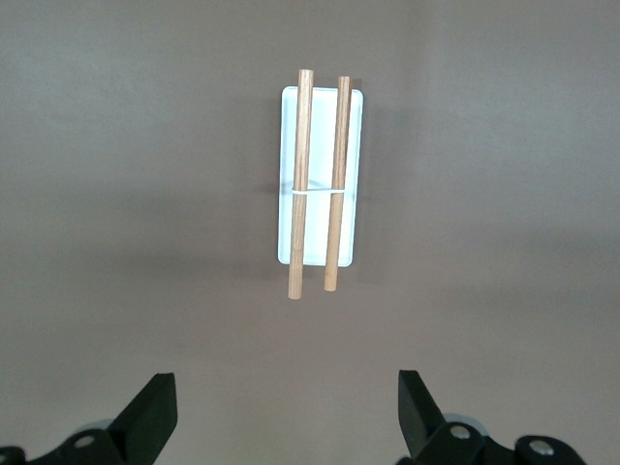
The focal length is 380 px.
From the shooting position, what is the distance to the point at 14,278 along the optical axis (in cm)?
54.9

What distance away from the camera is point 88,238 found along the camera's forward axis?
535mm

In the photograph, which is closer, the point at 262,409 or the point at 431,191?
the point at 431,191

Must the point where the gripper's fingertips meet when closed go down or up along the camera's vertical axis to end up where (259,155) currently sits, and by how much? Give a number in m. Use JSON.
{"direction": "up", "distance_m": 0.172}

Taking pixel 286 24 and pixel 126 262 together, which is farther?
pixel 126 262

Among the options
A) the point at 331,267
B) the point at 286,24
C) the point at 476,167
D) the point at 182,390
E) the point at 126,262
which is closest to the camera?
the point at 331,267

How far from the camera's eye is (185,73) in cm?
48.4

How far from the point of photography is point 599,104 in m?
0.49

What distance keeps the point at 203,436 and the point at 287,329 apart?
238 mm

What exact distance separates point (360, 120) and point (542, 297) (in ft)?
1.22

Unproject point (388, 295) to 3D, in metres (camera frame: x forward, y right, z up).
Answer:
(0.553, 0.112, -0.087)

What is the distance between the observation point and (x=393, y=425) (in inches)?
23.77

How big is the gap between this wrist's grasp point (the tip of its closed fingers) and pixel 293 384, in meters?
0.46

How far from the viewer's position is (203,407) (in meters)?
0.60

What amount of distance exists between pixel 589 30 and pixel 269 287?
0.54m

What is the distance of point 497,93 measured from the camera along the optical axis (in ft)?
1.60

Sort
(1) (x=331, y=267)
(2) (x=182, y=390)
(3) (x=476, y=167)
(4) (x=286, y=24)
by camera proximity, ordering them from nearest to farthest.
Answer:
(1) (x=331, y=267) < (4) (x=286, y=24) < (3) (x=476, y=167) < (2) (x=182, y=390)

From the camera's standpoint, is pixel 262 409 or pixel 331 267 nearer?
pixel 331 267

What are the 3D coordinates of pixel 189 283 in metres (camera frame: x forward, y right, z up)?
(0.550, -0.181, -0.068)

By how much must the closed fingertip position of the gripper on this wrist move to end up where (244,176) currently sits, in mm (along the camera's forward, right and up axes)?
(349, -83, 144)

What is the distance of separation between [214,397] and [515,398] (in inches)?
18.84

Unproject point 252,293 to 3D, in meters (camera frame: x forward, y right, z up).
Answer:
(0.553, -0.089, -0.083)

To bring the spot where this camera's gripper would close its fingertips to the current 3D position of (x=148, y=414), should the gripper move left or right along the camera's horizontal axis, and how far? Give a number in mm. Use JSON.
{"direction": "left", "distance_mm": 44}

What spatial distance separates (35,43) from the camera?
476 millimetres

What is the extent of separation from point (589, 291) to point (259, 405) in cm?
53.1

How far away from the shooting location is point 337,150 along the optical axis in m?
0.40

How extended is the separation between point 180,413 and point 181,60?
1.730 ft
